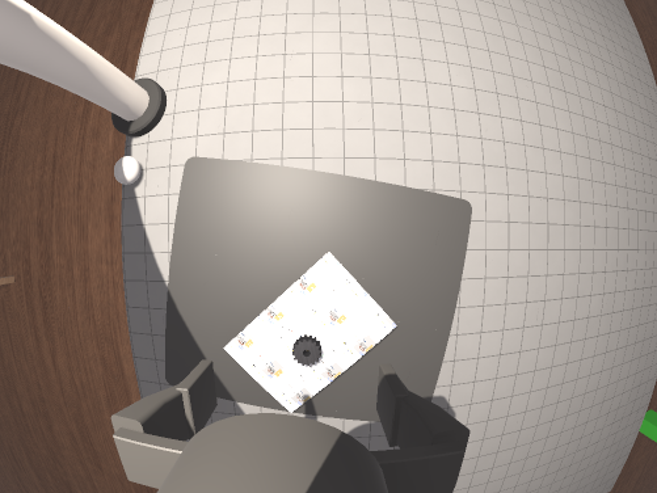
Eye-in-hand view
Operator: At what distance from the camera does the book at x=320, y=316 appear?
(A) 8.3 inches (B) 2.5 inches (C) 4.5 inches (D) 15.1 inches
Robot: D
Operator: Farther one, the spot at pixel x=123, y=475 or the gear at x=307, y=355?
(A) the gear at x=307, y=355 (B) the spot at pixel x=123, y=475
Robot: B
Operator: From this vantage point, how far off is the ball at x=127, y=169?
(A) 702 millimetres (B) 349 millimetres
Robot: B
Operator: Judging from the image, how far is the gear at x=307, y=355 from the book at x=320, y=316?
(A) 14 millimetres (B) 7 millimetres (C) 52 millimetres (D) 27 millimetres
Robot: C
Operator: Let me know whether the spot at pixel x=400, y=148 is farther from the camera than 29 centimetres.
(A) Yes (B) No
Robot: A
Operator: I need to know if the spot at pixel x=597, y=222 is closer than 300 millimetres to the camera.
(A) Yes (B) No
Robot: B
